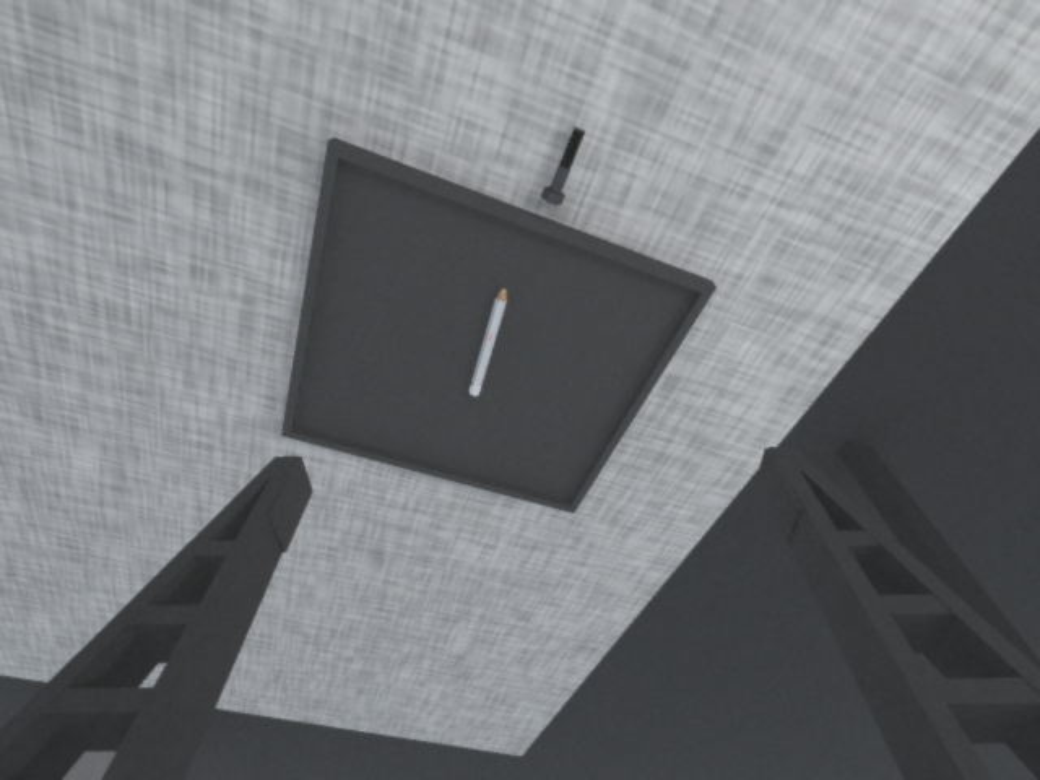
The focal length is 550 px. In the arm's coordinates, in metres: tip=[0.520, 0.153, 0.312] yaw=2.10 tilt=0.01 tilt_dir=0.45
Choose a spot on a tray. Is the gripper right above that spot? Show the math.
Tray: at (429, 317)
Where the gripper would land: (525, 143)
Gap right in the image ≈ -0.071 m
Gap up in the image ≈ -0.114 m
Image right, in the arm's axes = (cos(yaw), sin(yaw)) = (cos(2.10), sin(2.10)) = (-0.505, 0.863)
Image up, in the arm's axes = (-sin(yaw), cos(yaw)) = (-0.863, -0.505)
Move = gap right × image right + gap up × image up = -0.071 × (-0.505, 0.863) + (-0.114) × (-0.863, -0.505) = (0.134, -0.004) m
New position = tip + move = (0.520, 0.153) + (0.134, -0.004) = (0.654, 0.149) m
Length of the move = √(0.134² + (-0.004)²) = 0.134 m
Lined up (within 0.02 m)? 0.134 ≥ 0.02, so no
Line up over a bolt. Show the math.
Bolt: at (563, 169)
Where the gripper would land: (525, 143)
Gap right in the image ≈ 0.022 m
Gap up in the image ≈ -0.013 m
Image right, in the arm's axes = (cos(yaw), sin(yaw)) = (cos(2.10), sin(2.10)) = (-0.505, 0.863)
Image up, in the arm's axes = (-sin(yaw), cos(yaw)) = (-0.863, -0.505)
Move = gap right × image right + gap up × image up = 0.022 × (-0.505, 0.863) + (-0.013) × (-0.863, -0.505) = (0.000, 0.026) m
New position = tip + move = (0.520, 0.153) + (0.000, 0.026) = (0.520, 0.179) m
Length of the move = √(0.000² + 0.026²) = 0.026 m
Lined up already (within 0.02 m)? 0.026 ≥ 0.02, so no
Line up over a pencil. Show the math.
Pencil: at (488, 342)
Where the gripper would land: (525, 143)
Gap right in the image ≈ -0.030 m
Gap up in the image ≈ -0.131 m
Image right, in the arm's axes = (cos(yaw), sin(yaw)) = (cos(2.10), sin(2.10)) = (-0.505, 0.863)
Image up, in the arm's axes = (-sin(yaw), cos(yaw)) = (-0.863, -0.505)
Move = gap right × image right + gap up × image up = -0.030 × (-0.505, 0.863) + (-0.131) × (-0.863, -0.505) = (0.128, 0.040) m
New position = tip + move = (0.520, 0.153) + (0.128, 0.040) = (0.648, 0.193) m
Length of the move = √(0.128² + 0.040²) = 0.134 m
Lined up already (within 0.02 m)? 0.134 ≥ 0.02, so no
